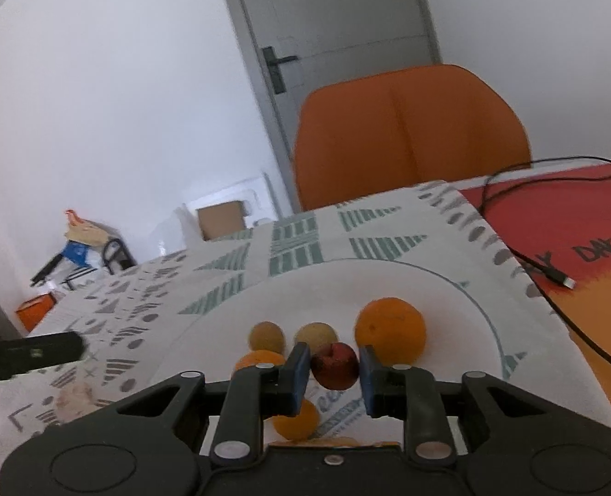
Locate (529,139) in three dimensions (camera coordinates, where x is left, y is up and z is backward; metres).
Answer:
(-0.703, 0.362, -0.889)

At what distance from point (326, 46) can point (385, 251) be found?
139.3cm

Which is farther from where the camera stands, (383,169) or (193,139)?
(193,139)

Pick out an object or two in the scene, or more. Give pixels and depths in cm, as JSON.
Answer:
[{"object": "white plate", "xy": [462, 320], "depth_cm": 16.7}]

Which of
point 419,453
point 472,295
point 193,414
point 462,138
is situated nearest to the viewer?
point 419,453

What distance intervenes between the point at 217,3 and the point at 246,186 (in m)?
0.929

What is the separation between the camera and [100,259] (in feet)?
5.225

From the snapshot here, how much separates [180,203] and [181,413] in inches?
70.00

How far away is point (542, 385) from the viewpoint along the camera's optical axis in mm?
138

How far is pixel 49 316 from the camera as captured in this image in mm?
469

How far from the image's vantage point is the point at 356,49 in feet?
4.478

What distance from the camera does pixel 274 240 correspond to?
1.350ft

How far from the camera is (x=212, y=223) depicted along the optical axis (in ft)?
5.559

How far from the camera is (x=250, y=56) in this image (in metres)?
1.378

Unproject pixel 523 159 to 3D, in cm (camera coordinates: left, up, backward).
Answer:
(-41.7, 18.0, -55.2)

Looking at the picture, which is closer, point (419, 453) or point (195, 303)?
point (419, 453)

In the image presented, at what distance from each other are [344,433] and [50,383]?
33.3cm

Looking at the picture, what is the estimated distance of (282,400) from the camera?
0.088 metres
